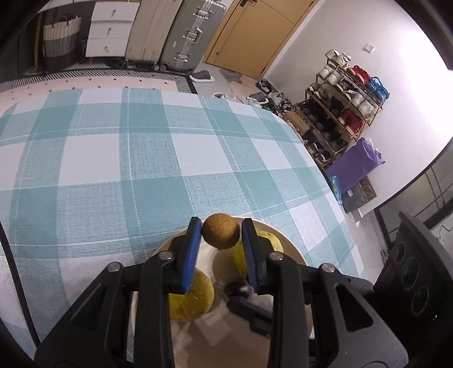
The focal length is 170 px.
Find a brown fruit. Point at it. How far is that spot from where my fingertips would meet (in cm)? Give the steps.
Where the fingertips would meet: at (222, 222), depth ≈ 13.1 cm
Brown fruit: at (220, 230), depth ≈ 10.8 cm
Forward = object depth - fingertip depth = 10.8 - 13.1 = -2.3 cm
Right of the fingertips ≈ -0.1 cm
Down from the fingertips ≈ -0.1 cm
Distance = √(forward² + right² + down²) = √((-2.3)² + (-0.1)² + (-0.1)²) = 2.3 cm
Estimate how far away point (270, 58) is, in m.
2.113
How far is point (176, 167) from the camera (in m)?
0.239
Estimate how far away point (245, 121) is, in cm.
39.3
